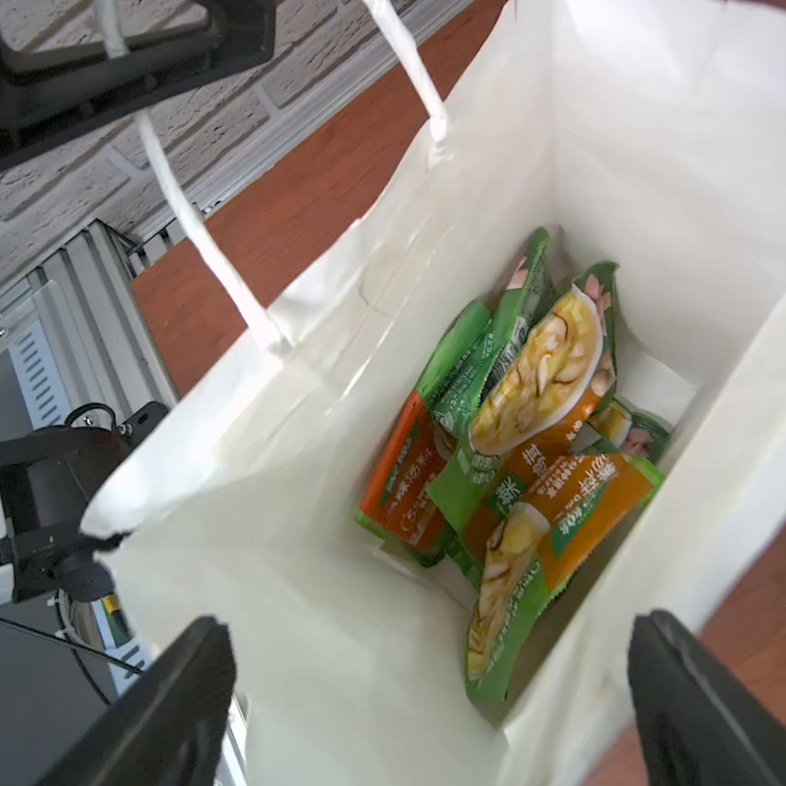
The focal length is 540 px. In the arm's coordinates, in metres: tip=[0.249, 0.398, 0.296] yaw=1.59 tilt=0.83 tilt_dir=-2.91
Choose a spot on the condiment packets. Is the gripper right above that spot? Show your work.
Condiment packets: at (523, 436)
Spot straight below the gripper: (523, 592)
Gap right in the image: about 0.003 m
Gap up in the image: about 0.066 m
Image right, in the arm's axes = (cos(yaw), sin(yaw)) = (cos(1.59), sin(1.59)) = (-0.019, 1.000)
Image up, in the arm's axes = (-sin(yaw), cos(yaw)) = (-1.000, -0.019)
Move = gap right * image right + gap up * image up = 0.003 * (-0.019, 1.000) + 0.066 * (-1.000, -0.019) = (-0.066, 0.002) m
Goal = tip + move = (0.249, 0.398) + (-0.066, 0.002) = (0.183, 0.400) m
Distance to move = sqrt((-0.066)^2 + 0.002^2) = 0.066 m
Lined up (within 0.02 m)? 0.066 >= 0.02, so no
